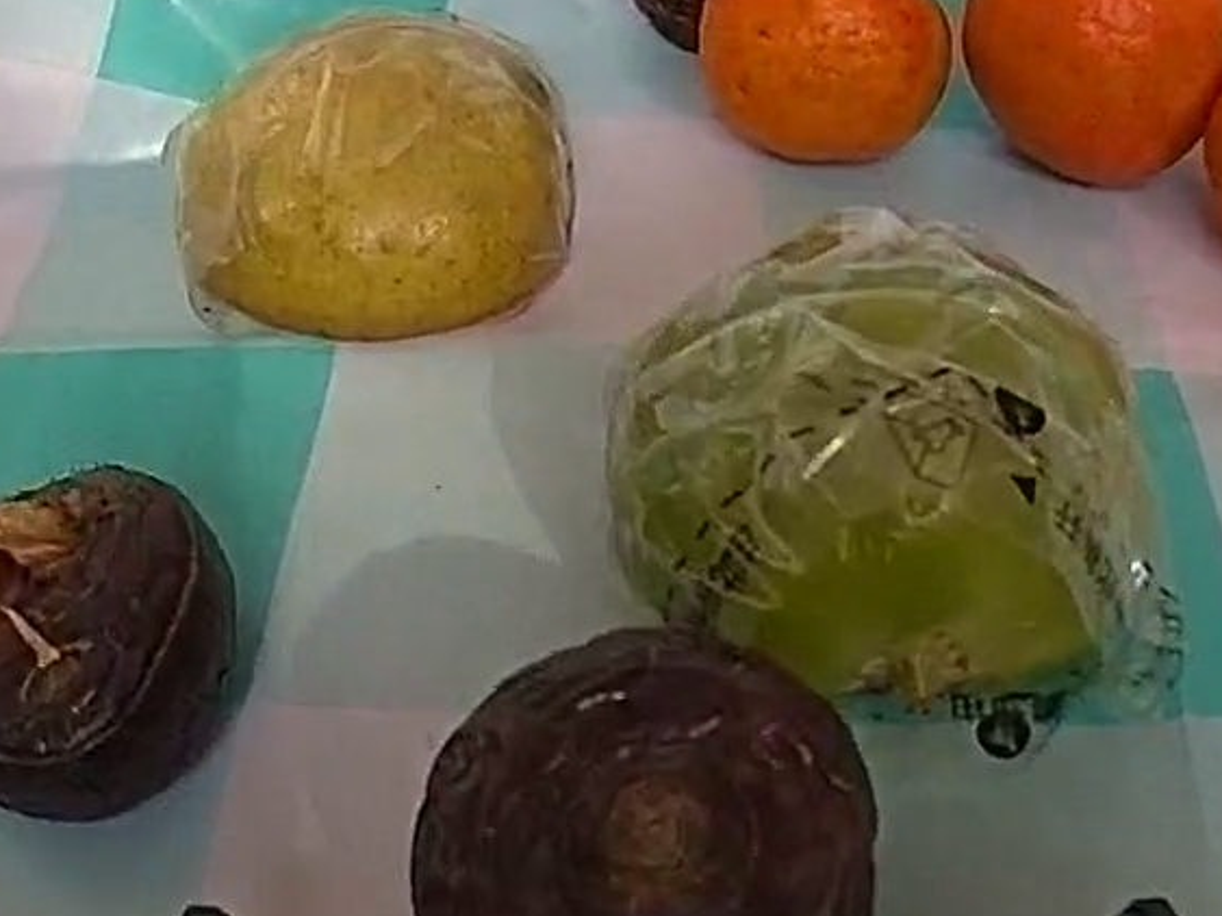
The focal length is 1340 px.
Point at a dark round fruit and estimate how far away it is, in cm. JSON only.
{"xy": [645, 830], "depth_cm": 10.6}
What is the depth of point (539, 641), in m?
0.147
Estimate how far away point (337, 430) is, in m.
0.166
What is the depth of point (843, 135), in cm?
18.9
